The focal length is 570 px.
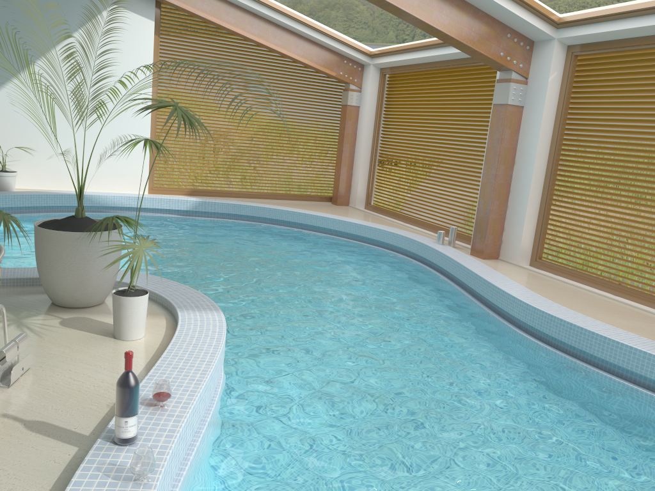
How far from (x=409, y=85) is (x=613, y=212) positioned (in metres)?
5.42

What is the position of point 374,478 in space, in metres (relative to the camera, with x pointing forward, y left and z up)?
(3.11, -0.26, -1.28)

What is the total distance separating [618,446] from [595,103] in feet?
16.7

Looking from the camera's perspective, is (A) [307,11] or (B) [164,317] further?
(A) [307,11]

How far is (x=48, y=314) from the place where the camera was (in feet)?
14.2

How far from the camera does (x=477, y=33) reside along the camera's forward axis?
733 cm

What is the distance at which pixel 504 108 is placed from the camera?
782 centimetres

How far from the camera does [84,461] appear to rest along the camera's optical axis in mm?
2436

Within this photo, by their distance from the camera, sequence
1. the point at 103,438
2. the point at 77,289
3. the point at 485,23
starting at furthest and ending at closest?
the point at 485,23 → the point at 77,289 → the point at 103,438

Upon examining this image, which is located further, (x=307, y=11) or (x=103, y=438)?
(x=307, y=11)

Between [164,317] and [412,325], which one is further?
[412,325]

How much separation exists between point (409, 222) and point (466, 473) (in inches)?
311

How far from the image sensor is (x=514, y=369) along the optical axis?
15.9ft

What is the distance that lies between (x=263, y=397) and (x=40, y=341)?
1.55m

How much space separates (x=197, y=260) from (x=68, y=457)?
501 cm

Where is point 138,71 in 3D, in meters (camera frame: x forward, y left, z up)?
(10.66, 3.55, 3.26)

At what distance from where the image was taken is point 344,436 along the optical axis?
3506mm

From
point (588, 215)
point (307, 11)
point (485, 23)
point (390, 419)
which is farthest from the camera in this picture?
point (307, 11)

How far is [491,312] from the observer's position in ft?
21.2

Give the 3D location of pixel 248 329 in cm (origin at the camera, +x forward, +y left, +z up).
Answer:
(517, 72, -77)

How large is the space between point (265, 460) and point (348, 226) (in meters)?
7.06

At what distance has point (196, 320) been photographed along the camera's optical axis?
4289mm

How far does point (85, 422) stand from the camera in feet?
9.47
